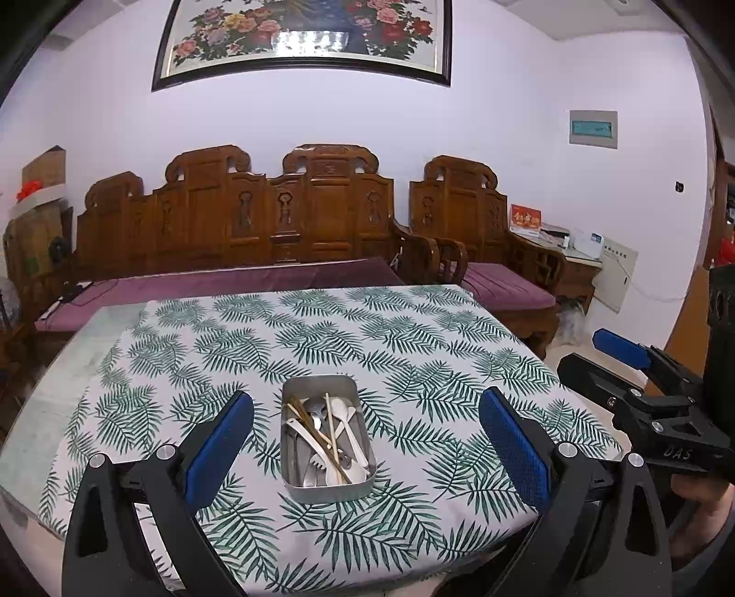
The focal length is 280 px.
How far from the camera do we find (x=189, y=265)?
132.2 cm

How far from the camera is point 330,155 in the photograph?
135.1 centimetres

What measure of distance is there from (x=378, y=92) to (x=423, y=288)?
120.4cm

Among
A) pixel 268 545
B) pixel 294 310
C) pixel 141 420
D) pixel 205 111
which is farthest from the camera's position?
pixel 205 111

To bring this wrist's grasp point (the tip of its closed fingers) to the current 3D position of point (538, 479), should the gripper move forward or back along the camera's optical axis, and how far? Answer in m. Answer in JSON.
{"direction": "back", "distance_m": 0.068}

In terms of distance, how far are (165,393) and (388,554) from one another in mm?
486

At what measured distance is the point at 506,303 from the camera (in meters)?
1.164

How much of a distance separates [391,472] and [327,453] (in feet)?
0.321

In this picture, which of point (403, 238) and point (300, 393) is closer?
point (300, 393)

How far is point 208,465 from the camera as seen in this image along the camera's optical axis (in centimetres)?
7.2

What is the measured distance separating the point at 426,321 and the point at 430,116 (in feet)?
4.435

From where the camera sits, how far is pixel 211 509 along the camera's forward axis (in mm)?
270

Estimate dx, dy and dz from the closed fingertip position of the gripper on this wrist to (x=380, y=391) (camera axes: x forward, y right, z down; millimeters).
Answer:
(387, 25, 115)

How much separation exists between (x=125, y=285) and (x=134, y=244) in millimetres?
262

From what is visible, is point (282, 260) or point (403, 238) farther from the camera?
point (282, 260)

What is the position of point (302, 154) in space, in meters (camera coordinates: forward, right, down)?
(1.312, -0.345, -0.846)

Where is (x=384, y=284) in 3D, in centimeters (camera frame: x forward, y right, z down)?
(127.6, 7.9, -12.7)

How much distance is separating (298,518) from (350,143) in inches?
63.40

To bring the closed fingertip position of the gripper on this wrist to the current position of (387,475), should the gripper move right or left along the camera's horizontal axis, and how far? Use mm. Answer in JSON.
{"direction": "right", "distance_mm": 29}

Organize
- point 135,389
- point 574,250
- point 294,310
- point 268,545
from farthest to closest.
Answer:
point 574,250 → point 294,310 → point 135,389 → point 268,545

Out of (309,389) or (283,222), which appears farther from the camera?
(283,222)

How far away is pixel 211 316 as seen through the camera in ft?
2.339

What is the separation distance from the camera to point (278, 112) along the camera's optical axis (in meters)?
1.196

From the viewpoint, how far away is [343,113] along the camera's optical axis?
127.4 cm

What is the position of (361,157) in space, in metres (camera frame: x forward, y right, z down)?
(1.385, -0.032, -0.851)

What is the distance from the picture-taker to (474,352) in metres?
0.642

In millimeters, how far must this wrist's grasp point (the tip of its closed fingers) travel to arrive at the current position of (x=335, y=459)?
284
